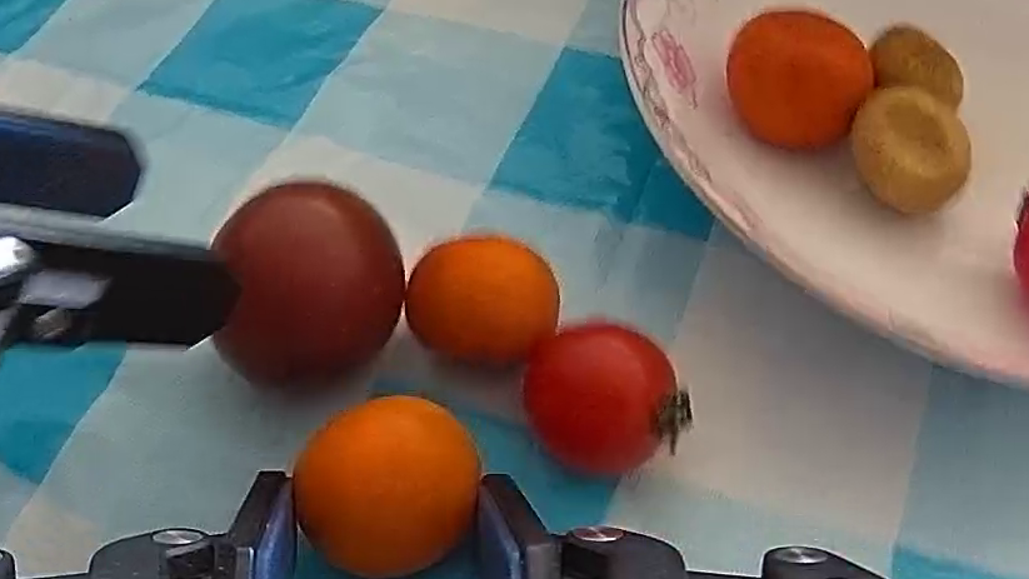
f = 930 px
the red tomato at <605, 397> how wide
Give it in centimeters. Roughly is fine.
About 3 cm.

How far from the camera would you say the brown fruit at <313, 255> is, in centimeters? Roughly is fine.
About 17 cm.

